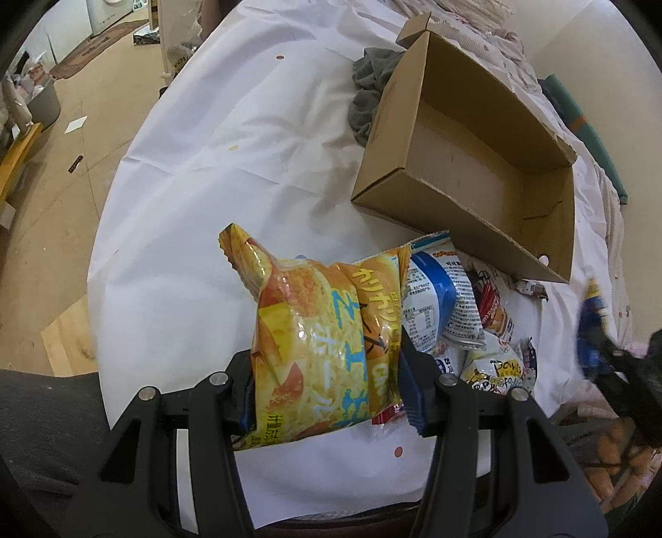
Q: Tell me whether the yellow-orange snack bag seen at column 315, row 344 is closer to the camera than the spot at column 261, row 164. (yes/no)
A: yes
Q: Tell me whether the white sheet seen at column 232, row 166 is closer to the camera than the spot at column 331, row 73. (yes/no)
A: yes
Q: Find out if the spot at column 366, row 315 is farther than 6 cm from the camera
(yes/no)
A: yes
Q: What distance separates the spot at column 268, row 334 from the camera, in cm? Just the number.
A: 8
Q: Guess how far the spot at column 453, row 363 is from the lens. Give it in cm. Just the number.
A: 22
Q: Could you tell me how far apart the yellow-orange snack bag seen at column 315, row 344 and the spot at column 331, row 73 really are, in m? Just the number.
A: 0.35
